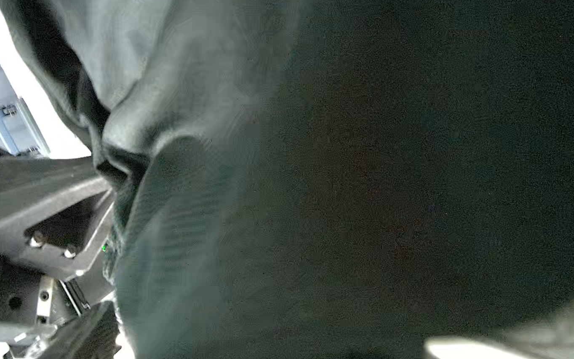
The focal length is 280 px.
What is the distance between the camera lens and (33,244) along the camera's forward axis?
0.116 m

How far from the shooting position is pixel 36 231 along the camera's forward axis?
11.7cm

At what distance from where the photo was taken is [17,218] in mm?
107

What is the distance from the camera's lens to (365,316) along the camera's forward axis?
75mm

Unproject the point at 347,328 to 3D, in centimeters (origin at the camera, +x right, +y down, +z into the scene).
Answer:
(1.4, 3.3, 7.5)

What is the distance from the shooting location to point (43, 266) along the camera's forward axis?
12.9cm

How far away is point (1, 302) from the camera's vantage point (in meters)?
0.113

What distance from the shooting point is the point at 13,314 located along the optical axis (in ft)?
0.384

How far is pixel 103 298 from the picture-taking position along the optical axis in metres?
0.361

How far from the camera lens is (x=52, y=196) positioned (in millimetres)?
109

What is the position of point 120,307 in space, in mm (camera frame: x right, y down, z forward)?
(-52, 37, 83)

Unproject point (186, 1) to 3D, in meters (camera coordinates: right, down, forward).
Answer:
(-0.023, -0.038, 0.060)
